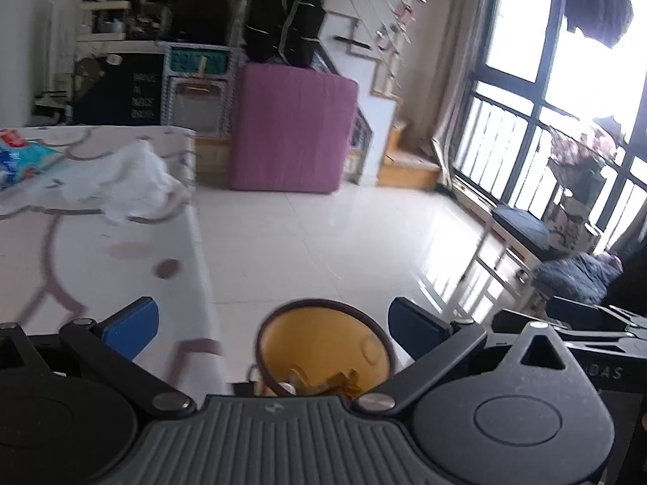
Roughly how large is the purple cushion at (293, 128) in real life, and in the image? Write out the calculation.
Actual size ≈ 74.9 cm
Edge pixels: (286, 191), (300, 68)
Size in the image = √((300 - 286)² + (191 - 68)²) = 124 px
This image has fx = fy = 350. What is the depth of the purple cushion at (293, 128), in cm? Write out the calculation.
Distance from the camera = focal length · actual size / size in the image = 350 · 74.9 / 124 = 211.4 cm
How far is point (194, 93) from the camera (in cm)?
194.2
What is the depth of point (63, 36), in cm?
188.4
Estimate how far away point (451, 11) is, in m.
2.30
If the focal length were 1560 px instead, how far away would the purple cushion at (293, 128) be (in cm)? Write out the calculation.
Distance from the camera = focal length · actual size / size in the image = 1560 · 74.9 / 124 = 942.3 cm
